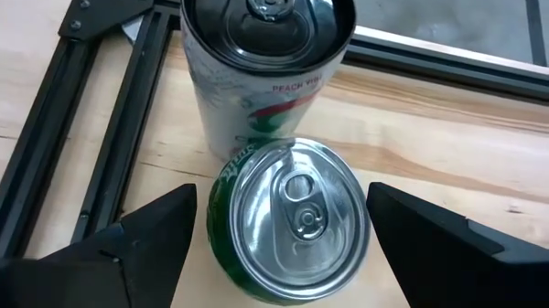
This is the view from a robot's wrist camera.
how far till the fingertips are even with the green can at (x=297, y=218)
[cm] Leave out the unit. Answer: 0.6
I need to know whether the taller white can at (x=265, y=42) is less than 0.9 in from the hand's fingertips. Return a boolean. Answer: false
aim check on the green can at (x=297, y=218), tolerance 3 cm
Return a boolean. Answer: true
